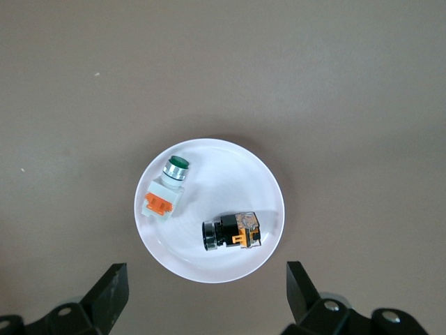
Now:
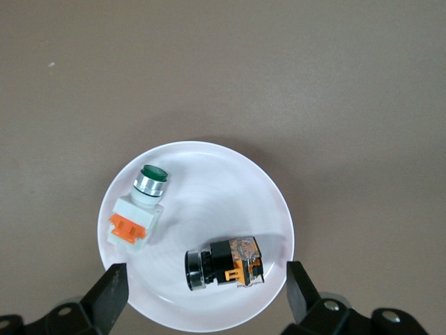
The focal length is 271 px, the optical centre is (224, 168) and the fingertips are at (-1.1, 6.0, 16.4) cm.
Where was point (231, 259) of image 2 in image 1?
[236, 227]
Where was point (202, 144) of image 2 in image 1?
[215, 141]
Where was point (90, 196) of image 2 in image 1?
[127, 177]
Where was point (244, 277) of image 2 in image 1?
[246, 241]
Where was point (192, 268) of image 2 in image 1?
[208, 234]
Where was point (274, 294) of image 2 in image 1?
[268, 255]
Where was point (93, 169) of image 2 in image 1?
[129, 157]
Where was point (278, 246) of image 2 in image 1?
[272, 219]
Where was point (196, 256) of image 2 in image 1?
[210, 225]
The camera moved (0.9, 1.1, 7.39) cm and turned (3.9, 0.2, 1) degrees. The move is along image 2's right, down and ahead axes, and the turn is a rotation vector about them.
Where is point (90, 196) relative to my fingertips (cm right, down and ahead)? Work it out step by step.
Same point in image 1: (127, 177)
Lens distortion: small
Without the rotation = (127, 177) rotated by (-3.9, -0.2, -1) degrees = (126, 197)
Shift in x = 126 - 90 = 36 px
Pixels from centre = 126 - 224 = -98 px
Depth = (focal length * move right - pixels from centre * move ahead) / shift = (271 * 0.9 - (-98) * 7.39) / 36 = (243.9 - (-724.22)) / 36 = 968.12 / 36 = 26.9 cm
Right of the camera = (x - centre x) * depth / focal length = (90 - 224) * 26.9 / 271 = -13.3 cm
Down from the camera = (y - centre y) * depth / focal length = (196 - 168) * 26.9 / 271 = 2.8 cm
Offset = (right, down, depth) - fingertips = (-13.3, 2.8, 26.9) - (-1.1, 6.0, 16.4) = (-12.2, -3.2, 10.5) cm
Between the fingers? no
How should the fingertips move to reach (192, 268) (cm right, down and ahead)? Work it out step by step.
Same point in image 1: (208, 234)
Lens distortion: small
Without the rotation = (208, 234) rotated by (-3.9, -0.2, -1) degrees = (208, 254)
Shift in x = 208 - 192 = 16 px
Pixels from centre = 208 - 224 = -16 px
Depth = (focal length * move right - pixels from centre * move ahead) / shift = (271 * 0.9 - (-16) * 7.39) / 16 = (243.9 - (-118.24)) / 16 = 362.14 / 16 = 22.6 cm
Right of the camera = (x - centre x) * depth / focal length = (192 - 224) * 22.6 / 271 = -2.7 cm
Down from the camera = (y - centre y) * depth / focal length = (268 - 168) * 22.6 / 271 = 8.3 cm
Offset = (right, down, depth) - fingertips = (-2.7, 8.3, 22.6) - (-1.1, 6.0, 16.4) = (-1.6, 2.3, 6.2) cm
Between the fingers? no
